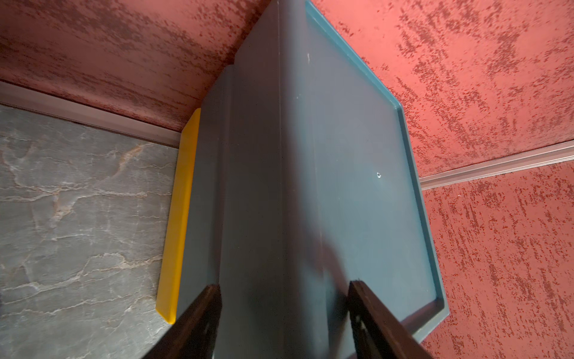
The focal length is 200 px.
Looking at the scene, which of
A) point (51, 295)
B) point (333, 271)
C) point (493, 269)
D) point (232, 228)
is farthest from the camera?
point (493, 269)

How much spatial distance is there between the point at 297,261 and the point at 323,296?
1.7 cm

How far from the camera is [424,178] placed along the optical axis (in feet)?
2.055

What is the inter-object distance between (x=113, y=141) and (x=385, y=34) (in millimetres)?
301

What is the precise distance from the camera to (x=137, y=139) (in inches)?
9.76

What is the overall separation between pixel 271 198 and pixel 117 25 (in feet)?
0.614

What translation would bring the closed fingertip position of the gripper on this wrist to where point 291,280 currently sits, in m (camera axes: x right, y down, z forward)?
(0.002, -0.013, -0.017)

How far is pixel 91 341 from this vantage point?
0.185 m

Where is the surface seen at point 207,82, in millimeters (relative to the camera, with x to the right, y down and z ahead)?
(-85, -98, 219)

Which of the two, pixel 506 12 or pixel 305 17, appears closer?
pixel 305 17

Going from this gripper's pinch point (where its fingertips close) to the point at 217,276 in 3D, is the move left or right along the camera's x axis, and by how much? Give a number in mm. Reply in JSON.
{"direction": "left", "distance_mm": 42}

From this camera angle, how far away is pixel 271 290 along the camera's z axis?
0.278ft

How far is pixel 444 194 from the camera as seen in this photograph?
23.93 inches

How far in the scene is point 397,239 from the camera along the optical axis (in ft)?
0.492

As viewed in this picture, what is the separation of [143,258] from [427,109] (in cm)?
40.9

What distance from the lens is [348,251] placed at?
10.4 cm

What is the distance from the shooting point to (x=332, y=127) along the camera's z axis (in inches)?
4.76

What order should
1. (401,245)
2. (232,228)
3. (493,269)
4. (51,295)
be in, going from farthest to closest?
(493,269) > (51,295) > (401,245) > (232,228)

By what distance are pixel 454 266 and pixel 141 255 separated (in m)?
0.741

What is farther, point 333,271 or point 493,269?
point 493,269

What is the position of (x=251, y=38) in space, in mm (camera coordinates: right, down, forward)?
(-25, -98, 151)

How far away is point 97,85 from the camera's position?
8.47 inches

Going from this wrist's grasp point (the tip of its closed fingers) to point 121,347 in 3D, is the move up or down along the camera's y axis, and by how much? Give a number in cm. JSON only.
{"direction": "down", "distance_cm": 10.5}

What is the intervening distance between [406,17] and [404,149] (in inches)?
4.33

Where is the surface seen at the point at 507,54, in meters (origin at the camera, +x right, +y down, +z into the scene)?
(0.225, -0.117, 0.203)

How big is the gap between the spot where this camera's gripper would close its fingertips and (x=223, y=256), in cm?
4.6

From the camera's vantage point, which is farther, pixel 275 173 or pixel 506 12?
pixel 506 12
